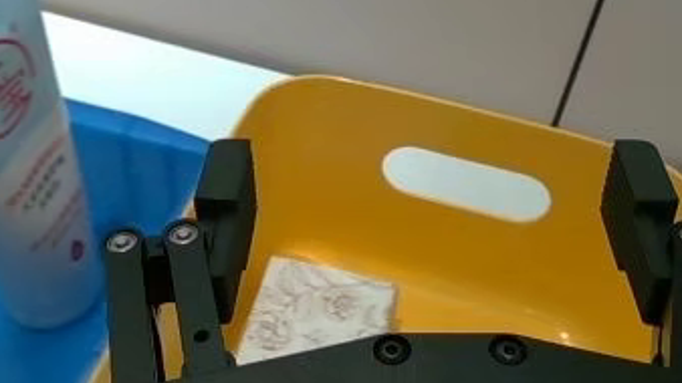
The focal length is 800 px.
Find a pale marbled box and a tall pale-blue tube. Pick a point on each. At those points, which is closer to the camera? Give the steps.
Pale marbled box: at (313, 315), depth ≈ 37.6 cm
Tall pale-blue tube: at (15, 142), depth ≈ 30.3 cm
Comparison: 30.3 < 37.6
Closer to the camera: tall pale-blue tube
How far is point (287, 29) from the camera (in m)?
0.49
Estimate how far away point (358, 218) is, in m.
0.40
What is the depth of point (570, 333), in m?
0.40
